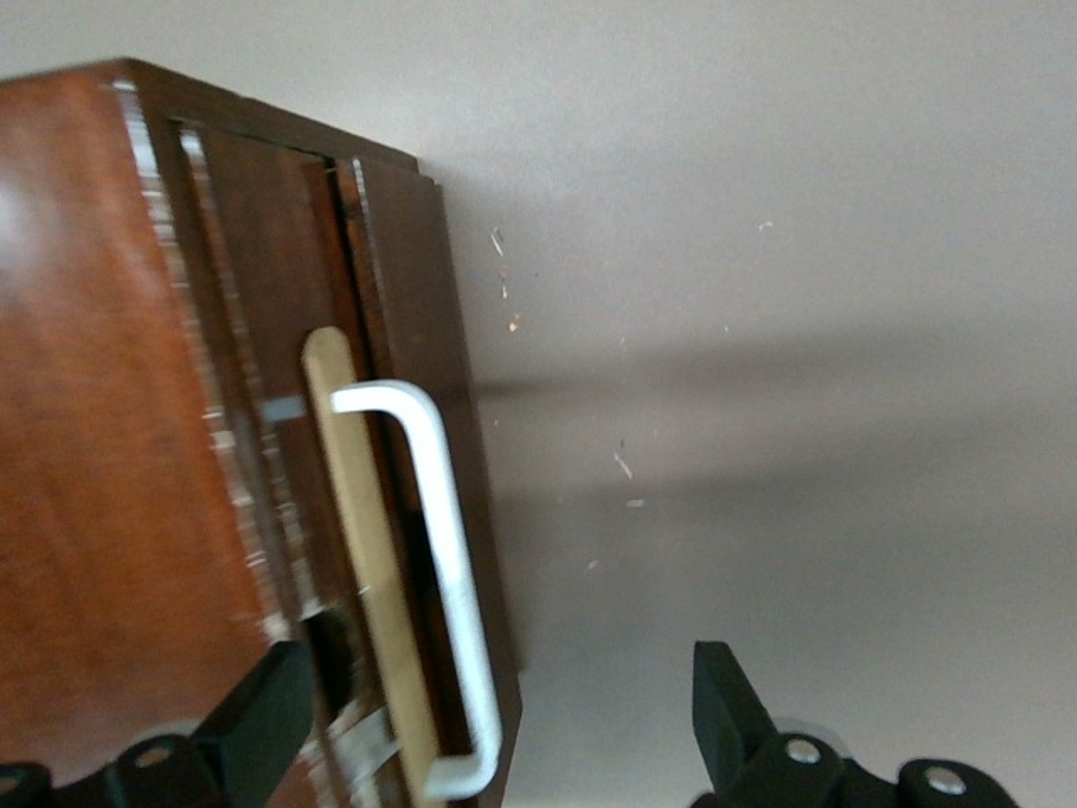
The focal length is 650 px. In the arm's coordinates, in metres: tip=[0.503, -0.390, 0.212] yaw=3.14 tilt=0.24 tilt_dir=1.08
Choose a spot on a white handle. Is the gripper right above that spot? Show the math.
White handle: at (458, 778)
Going straight down, the gripper lands at: (568, 408)
Gap right in the picture ≈ -0.031 m
Gap up in the picture ≈ -0.097 m
Picture right, in the arm's axes = (cos(yaw), sin(yaw)) = (cos(3.14), sin(3.14)) = (-1.000, 0.002)
Picture up, in the arm's axes = (-sin(yaw), cos(yaw)) = (-0.002, -1.000)
Move = gap right × picture right + gap up × picture up = -0.031 × (-1.000, 0.002) + (-0.097) × (-0.002, -1.000) = (0.031, 0.097) m
New position = tip + move = (0.503, -0.390) + (0.031, 0.097) = (0.534, -0.293) m
Distance to move = √(0.031² + 0.097²) = 0.102 m
Lined up (within 0.02 m)? 0.102 ≥ 0.02, so no
